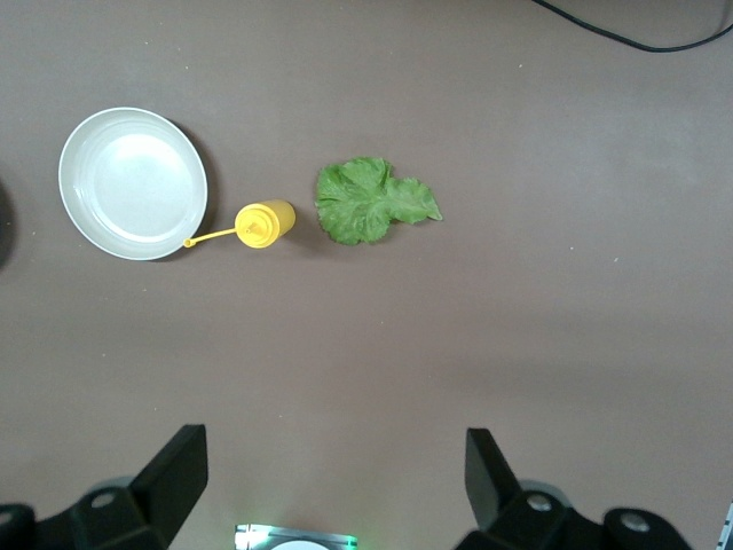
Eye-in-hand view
> how much behind the point at [544, 120] is the point at [615, 463]
Roughly 0.098 m.
> how much behind the point at [495, 56] is the point at [665, 392]
Roughly 0.088 m.
> Kindly provide the distance between the point at [544, 120] and the point at [78, 352].
Roughly 0.744 m.
> Tell me the distance from the viewpoint to the point at [562, 270].
Roughly 0.620 m.
> depth from camera for the point at [78, 352]
Roughly 0.660 m.
> How far is the point at [495, 56] to the point at [562, 270]?
Roughly 0.301 m.
> How far away does the point at [85, 56] sit from the point where this was shot?
Roughly 0.575 m.
